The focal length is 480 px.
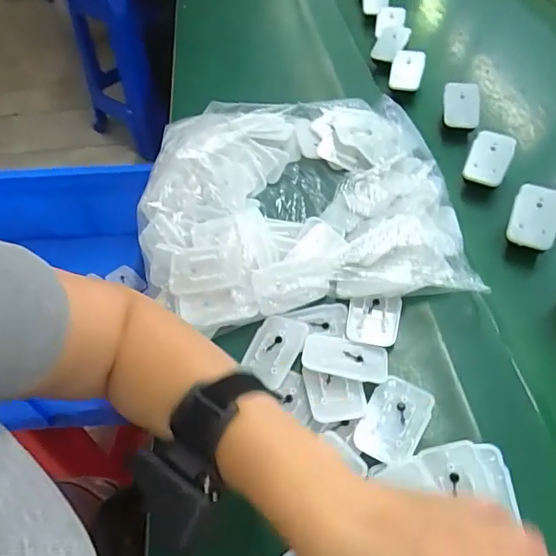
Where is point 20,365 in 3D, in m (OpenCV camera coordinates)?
(-0.130, 0.044, 0.247)

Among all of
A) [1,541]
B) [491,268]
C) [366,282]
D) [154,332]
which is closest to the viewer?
[1,541]

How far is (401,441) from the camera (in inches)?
13.92

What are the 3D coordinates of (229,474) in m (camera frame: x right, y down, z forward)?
(-0.026, 0.107, 0.265)

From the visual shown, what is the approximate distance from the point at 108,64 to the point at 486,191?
1.364 metres

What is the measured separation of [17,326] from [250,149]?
0.378 m

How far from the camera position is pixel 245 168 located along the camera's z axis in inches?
20.77

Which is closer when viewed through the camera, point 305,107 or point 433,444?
point 433,444

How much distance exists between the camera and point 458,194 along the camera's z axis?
1.765 feet

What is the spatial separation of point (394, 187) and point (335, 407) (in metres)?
0.229

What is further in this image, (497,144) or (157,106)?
(157,106)

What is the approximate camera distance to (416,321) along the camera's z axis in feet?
1.428

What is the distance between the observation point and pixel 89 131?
1739 millimetres

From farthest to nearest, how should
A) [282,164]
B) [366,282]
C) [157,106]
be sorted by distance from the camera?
[157,106], [282,164], [366,282]

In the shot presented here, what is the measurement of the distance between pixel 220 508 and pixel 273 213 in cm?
29.2

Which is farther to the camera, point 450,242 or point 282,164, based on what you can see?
point 282,164

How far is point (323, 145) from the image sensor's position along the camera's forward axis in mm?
559

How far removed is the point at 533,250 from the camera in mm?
449

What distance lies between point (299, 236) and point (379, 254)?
8.1cm

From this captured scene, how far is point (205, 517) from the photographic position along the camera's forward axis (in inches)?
15.69

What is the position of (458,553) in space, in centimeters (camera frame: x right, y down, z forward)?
(8.3, 12.6, 22.0)

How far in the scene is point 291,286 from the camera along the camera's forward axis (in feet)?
1.396

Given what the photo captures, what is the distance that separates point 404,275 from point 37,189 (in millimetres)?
640
